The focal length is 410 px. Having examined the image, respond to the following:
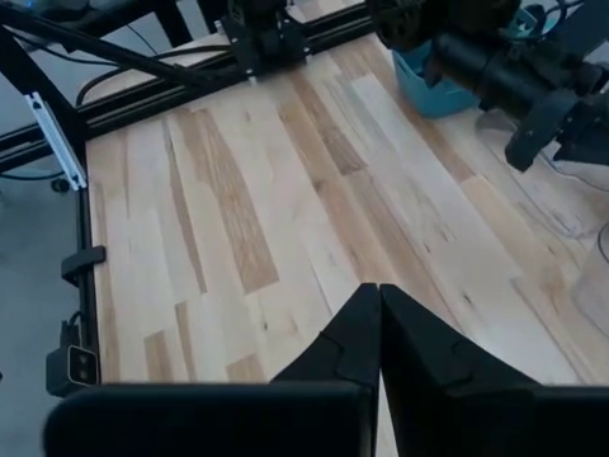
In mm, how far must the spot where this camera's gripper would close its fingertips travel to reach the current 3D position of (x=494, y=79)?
297

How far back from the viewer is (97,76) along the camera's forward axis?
0.823m

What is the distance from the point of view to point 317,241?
21.04 inches

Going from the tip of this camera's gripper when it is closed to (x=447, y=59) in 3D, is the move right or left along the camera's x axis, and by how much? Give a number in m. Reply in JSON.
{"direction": "right", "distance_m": 0.105}

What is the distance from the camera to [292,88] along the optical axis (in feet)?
2.342

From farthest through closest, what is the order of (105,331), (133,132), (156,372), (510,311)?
(133,132)
(105,331)
(156,372)
(510,311)

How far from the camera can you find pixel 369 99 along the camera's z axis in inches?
25.96

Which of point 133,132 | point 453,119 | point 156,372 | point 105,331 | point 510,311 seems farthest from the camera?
point 133,132

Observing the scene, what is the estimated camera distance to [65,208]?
1905 millimetres

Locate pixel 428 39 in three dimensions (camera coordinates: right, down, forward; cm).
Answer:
(11.2, -17.0, 36.3)

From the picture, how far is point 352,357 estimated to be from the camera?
65mm

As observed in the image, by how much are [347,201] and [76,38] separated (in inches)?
17.88

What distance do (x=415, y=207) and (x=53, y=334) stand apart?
1.519 m

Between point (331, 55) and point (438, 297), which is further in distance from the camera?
point (331, 55)

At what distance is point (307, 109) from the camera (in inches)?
26.61

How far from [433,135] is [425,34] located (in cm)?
25.0

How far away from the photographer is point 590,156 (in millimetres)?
313

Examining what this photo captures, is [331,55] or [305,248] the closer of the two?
[305,248]

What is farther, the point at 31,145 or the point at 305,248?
the point at 31,145

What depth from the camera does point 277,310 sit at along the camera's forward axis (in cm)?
49.4

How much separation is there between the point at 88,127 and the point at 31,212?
1.467 m

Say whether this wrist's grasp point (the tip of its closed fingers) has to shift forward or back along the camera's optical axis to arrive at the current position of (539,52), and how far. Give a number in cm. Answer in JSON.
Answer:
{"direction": "forward", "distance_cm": 20.3}

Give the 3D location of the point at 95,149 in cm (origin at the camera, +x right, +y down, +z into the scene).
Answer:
(-35.1, -13.4, 72.8)

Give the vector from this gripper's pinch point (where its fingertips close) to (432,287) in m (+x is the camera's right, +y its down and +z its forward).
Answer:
(0.128, 0.049, 0.360)

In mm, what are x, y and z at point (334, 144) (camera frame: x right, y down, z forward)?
(46, -127, 621)

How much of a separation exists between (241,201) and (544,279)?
1.326ft

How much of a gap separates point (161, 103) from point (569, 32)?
0.633 metres
